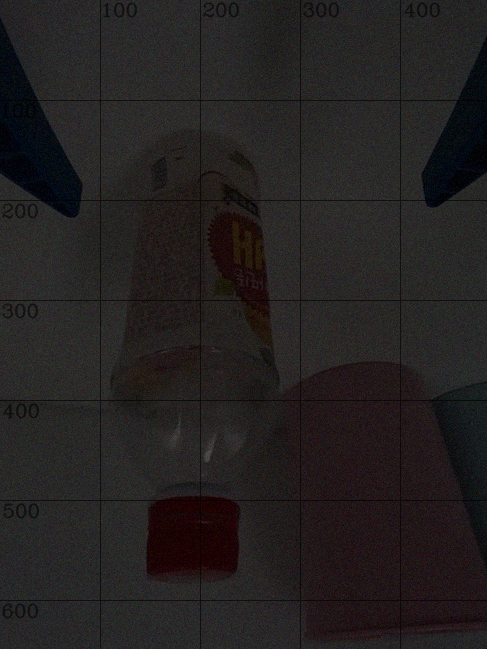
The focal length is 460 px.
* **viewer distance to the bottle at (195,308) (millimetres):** 172
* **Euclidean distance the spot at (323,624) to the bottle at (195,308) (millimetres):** 306
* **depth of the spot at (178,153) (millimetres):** 233
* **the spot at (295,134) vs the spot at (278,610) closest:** spot at (295,134)
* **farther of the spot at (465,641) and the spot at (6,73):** spot at (465,641)
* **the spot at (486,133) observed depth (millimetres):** 107
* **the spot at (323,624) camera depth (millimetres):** 348
